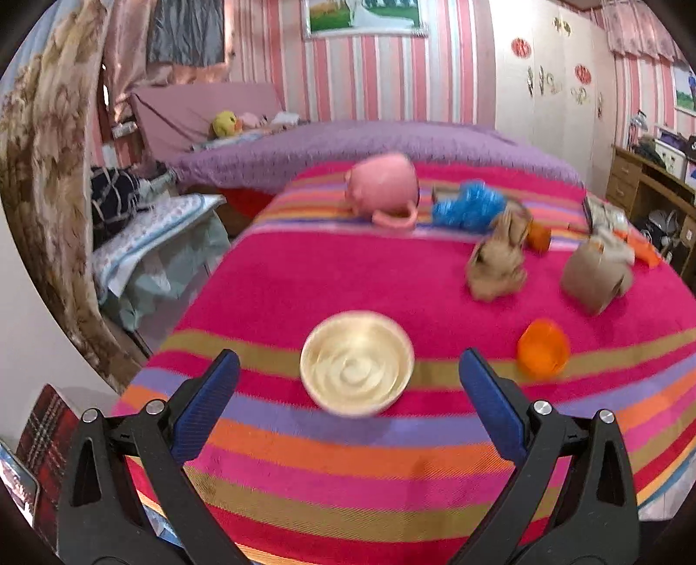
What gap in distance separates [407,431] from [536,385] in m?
0.090

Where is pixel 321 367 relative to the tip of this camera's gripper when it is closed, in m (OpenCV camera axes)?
(-0.014, 0.016, 0.014)

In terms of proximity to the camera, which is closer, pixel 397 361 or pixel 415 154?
pixel 397 361

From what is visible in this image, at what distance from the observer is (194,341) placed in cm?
17.0

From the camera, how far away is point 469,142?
1.073 meters

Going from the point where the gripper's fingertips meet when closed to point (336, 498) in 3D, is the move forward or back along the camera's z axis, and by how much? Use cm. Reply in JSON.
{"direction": "back", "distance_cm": 3.4}

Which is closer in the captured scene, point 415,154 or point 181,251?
point 181,251

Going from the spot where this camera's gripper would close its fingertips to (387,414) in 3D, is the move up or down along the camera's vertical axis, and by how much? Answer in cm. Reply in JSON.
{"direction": "down", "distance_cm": 4.1}

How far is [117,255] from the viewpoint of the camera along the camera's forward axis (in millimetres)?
369

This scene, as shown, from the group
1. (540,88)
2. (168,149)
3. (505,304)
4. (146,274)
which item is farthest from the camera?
(540,88)

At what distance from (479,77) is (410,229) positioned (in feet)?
9.970

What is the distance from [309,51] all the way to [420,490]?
3.332m

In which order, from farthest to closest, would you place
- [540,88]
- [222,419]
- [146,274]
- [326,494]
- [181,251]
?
[540,88]
[181,251]
[146,274]
[222,419]
[326,494]

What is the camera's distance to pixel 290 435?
4.87 inches

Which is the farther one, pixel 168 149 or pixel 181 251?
pixel 168 149

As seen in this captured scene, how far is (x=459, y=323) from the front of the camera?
0.177 m

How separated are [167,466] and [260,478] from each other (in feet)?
0.279

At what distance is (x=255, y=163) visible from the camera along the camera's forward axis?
1071mm

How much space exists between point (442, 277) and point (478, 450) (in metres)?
0.146

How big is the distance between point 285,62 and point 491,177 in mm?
3041

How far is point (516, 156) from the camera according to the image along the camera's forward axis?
903 mm

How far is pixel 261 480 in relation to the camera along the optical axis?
10.2 centimetres

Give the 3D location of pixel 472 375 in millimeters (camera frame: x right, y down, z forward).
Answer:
(51, 40, 97)

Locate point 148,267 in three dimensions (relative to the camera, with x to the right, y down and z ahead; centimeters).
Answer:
(-40.9, -2.0, 44.2)

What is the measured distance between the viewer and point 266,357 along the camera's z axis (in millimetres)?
162

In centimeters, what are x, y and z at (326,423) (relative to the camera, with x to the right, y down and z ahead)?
(-1.2, 8.0, 13.0)

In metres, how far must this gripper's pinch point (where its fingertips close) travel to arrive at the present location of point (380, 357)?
0.028
